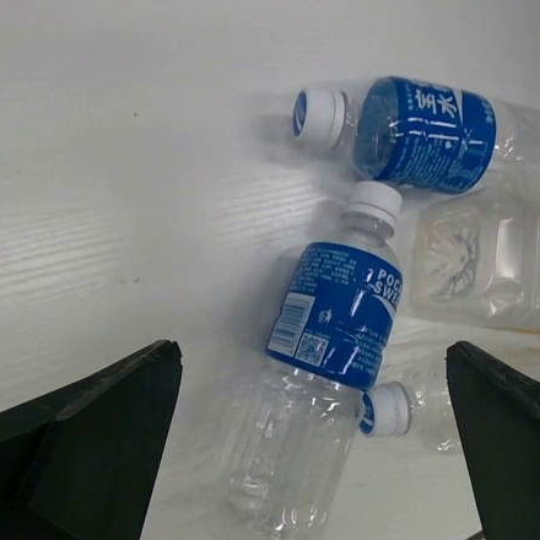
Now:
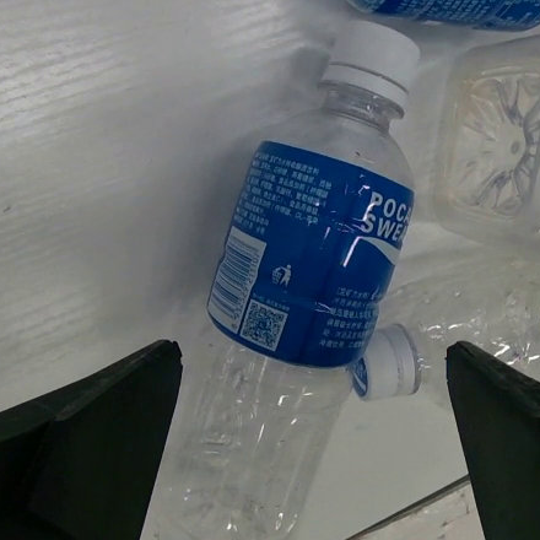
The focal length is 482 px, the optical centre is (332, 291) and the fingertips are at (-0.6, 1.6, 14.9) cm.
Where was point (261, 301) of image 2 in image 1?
[311, 333]
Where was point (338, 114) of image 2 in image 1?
[355, 231]
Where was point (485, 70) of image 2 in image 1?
[439, 215]
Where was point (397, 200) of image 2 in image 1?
[394, 276]
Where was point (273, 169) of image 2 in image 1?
[319, 255]
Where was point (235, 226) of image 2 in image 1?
[291, 292]
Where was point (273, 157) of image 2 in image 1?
[318, 249]
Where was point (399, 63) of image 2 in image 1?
[391, 203]
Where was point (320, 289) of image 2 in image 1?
[351, 323]
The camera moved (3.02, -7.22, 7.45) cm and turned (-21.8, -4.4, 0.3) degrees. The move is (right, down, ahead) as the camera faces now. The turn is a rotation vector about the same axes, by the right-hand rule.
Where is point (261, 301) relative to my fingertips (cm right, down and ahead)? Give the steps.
Same point in image 1: (311, 333)
Lens distortion: small
Corrected for the turn = (311, 333) rotated by (21.8, 4.4, -0.3) degrees = (348, 145)
Parallax in y = 145 - 301 = -156 px
Pixels from centre = 145 - 291 = -146 px
Depth = (focal length · move down - pixels from centre · move ahead) / parallax = (482 · (-7.22) - (-146) · 7.45) / (-156) = (-3480.04 - (-1087.7)) / (-156) = -2392.34 / (-156) = 15.3 cm
Right of the camera = (x - centre x) · depth / focal length = (261 - 332) · 15.3 / 482 = -2.3 cm
Down from the camera = (y - centre y) · depth / focal length = (301 - 291) · 15.3 / 482 = 0.3 cm
Offset = (right, down, depth) - fingertips = (-2.3, 0.3, 15.3) - (-0.6, 1.6, 14.9) = (-1.7, -1.3, 0.4) cm
Between the fingers? maybe
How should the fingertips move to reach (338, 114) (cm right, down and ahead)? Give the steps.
Same point in image 1: (355, 231)
Lens distortion: small
Corrected for the turn = (355, 231) rotated by (21.8, 4.4, -0.3) degrees = (398, 23)
Parallax in y = 23 - 114 = -91 px
Pixels from centre = 23 - 291 = -268 px
Depth = (focal length · move down - pixels from centre · move ahead) / parallax = (482 · (-7.22) - (-268) · 7.45) / (-91) = (-3480.04 - (-1996.6)) / (-91) = -1483.44 / (-91) = 16.3 cm
Right of the camera = (x - centre x) · depth / focal length = (338 - 332) · 16.3 / 482 = 0.2 cm
Down from the camera = (y - centre y) · depth / focal length = (114 - 291) · 16.3 / 482 = -6.0 cm
Offset = (right, down, depth) - fingertips = (0.2, -6.0, 16.3) - (-0.6, 1.6, 14.9) = (0.8, -7.6, 1.4) cm
Between the fingers? no
